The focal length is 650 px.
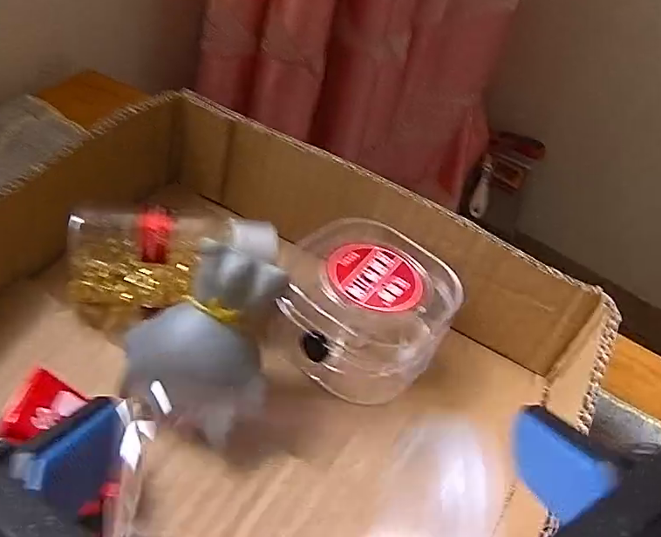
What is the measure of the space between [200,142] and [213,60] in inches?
9.37

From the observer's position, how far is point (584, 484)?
102mm

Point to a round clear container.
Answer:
[378, 307]

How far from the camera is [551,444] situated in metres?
0.115

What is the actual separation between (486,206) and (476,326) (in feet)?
2.420

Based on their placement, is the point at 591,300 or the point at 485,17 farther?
the point at 485,17

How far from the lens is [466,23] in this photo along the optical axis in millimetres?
777

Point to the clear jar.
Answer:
[442,504]

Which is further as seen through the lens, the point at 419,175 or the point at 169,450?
the point at 419,175

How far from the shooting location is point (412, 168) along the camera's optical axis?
902mm

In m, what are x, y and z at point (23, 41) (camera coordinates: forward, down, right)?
(0.415, -0.165, -0.223)

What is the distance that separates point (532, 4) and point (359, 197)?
87.4 cm

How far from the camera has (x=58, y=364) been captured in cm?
26.0

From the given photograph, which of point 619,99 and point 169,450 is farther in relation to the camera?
point 619,99

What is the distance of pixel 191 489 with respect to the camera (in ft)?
0.772

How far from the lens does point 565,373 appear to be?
297 mm

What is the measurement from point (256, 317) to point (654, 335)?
3.779 feet

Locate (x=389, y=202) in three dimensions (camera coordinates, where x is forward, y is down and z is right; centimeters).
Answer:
(31.2, -3.2, 2.8)

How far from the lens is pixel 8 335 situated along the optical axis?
264 mm
